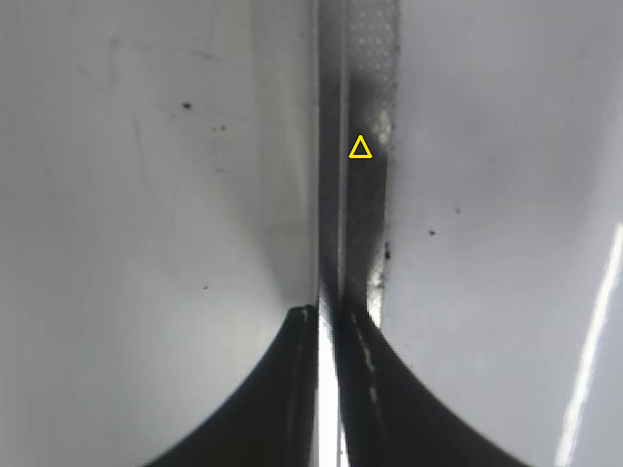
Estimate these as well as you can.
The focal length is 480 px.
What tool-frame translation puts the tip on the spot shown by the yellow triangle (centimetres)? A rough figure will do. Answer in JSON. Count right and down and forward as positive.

{"right_cm": 1, "down_cm": -5, "forward_cm": 0}

